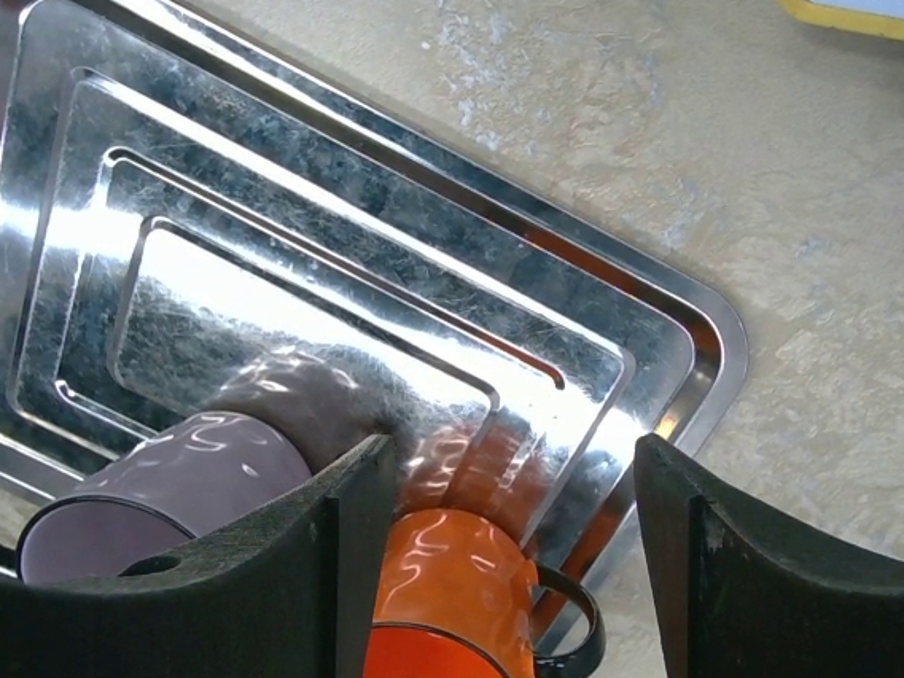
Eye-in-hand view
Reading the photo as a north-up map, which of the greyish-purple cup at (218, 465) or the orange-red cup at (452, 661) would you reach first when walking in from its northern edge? the greyish-purple cup
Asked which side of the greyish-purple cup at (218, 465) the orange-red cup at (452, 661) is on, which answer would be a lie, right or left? left
